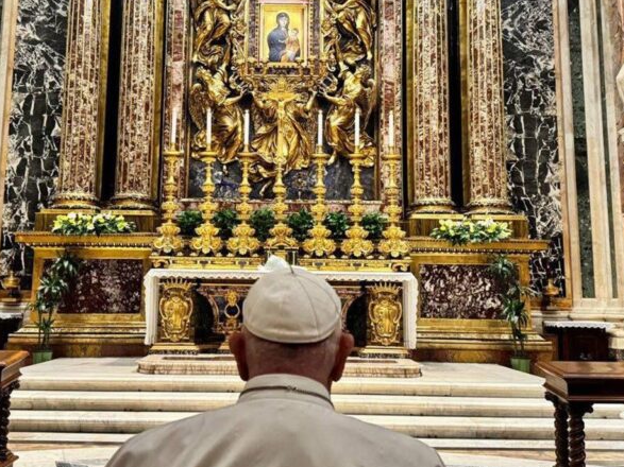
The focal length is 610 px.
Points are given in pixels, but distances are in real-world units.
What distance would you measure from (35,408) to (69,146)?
518 centimetres

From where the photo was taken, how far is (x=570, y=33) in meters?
10.7

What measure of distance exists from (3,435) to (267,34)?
8.38 m

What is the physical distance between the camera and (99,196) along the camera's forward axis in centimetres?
1004

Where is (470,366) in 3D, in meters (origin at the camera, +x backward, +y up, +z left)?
(-8.18, -1.77, -2.10)

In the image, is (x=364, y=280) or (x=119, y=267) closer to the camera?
(x=364, y=280)

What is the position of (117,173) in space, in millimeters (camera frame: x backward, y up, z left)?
(-9834, 983, 3188)

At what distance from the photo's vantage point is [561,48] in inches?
417

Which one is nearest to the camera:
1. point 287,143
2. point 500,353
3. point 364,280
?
point 364,280

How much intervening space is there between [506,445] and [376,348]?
222 centimetres

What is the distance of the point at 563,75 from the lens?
1050 cm

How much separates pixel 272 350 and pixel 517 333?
768 centimetres

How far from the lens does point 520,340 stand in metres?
8.34

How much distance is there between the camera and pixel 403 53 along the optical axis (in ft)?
35.2

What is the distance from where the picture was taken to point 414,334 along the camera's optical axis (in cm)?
726

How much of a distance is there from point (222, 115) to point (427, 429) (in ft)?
22.1

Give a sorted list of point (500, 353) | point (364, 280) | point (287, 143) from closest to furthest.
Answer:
point (364, 280), point (500, 353), point (287, 143)

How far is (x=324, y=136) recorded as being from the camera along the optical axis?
34.7ft

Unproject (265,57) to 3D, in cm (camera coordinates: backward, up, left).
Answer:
(-1058, 305, 82)

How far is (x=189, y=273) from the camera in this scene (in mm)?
7192

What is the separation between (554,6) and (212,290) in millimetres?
7817

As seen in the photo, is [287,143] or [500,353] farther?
[287,143]

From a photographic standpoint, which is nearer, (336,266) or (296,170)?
(336,266)
